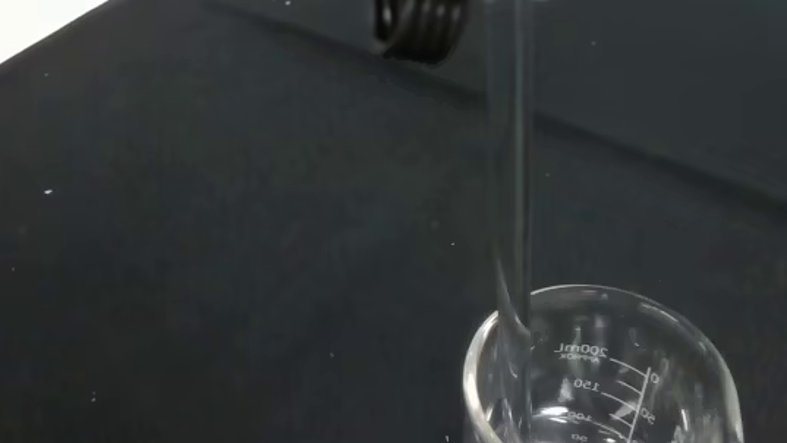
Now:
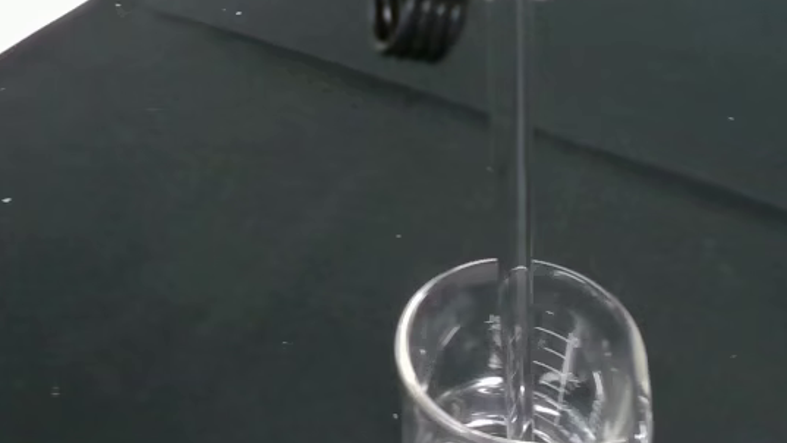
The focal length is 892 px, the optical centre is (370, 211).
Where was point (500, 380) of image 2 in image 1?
[565, 410]
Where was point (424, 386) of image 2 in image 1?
[488, 416]
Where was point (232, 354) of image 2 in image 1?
[277, 364]
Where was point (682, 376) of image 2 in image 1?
[756, 408]
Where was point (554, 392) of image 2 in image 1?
[625, 427]
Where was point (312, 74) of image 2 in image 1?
[364, 68]
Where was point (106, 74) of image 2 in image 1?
[151, 63]
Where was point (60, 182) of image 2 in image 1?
[103, 175]
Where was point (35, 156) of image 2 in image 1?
[78, 147]
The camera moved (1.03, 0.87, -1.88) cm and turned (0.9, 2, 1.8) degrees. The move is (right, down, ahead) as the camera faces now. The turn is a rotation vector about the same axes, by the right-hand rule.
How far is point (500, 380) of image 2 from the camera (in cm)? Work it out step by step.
In image 1: (565, 410)
Lens distortion: small
Corrected for the turn = (565, 410) rotated by (-0.9, -2, -1.8) degrees = (540, 418)
Parallax in x = 540 - 500 = 40 px
Pixels from centre = 540 - 370 = 170 px
Depth = (focal length · move right - pixels from centre · move ahead) / parallax = (892 · 1.03 - 170 · (-1.88)) / 40 = (918.76 - (-319.6)) / 40 = 1238.36 / 40 = 31.0 cm
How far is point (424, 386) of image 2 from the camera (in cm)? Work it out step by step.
In image 1: (488, 416)
Lens distortion: small
Corrected for the turn = (488, 416) rotated by (-0.9, -2, -1.8) degrees = (463, 427)
Parallax in y = 427 - 386 = 41 px
Pixels from centre = 427 - 211 = 216 px
Depth = (focal length · move down - pixels from centre · move ahead) / parallax = (892 · 0.87 - 216 · (-1.88)) / 41 = (776.04 - (-406.08)) / 41 = 1182.12 / 41 = 28.8 cm
